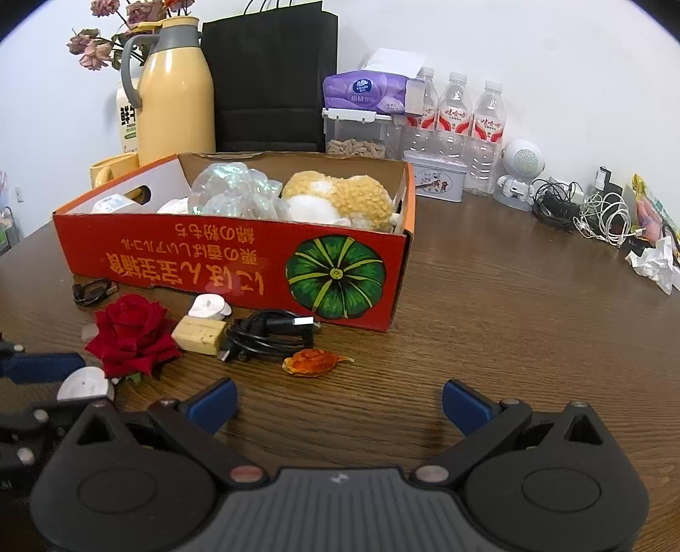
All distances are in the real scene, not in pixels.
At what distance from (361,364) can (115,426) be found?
0.140 meters

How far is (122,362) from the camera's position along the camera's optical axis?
147 mm

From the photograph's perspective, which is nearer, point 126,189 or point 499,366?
point 499,366

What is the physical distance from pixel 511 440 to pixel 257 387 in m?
0.132

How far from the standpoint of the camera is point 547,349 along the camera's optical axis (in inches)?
7.92

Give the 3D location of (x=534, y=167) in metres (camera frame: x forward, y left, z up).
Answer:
(0.450, -0.347, 0.249)

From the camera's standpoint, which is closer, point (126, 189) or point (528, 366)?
point (528, 366)

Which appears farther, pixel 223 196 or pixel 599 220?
pixel 599 220

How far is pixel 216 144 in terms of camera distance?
51.6cm

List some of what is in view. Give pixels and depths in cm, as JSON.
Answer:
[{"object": "box", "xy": [230, 255], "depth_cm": 18.9}]

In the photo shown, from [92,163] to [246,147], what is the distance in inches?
26.98

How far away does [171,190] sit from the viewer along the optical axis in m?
0.373

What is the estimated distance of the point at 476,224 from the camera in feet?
1.292

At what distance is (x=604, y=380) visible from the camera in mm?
173

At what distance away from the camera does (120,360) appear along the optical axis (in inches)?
5.75

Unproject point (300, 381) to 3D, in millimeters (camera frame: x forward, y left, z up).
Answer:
(171, 23, -42)

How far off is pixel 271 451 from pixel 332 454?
0.095 feet

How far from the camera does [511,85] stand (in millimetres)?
419
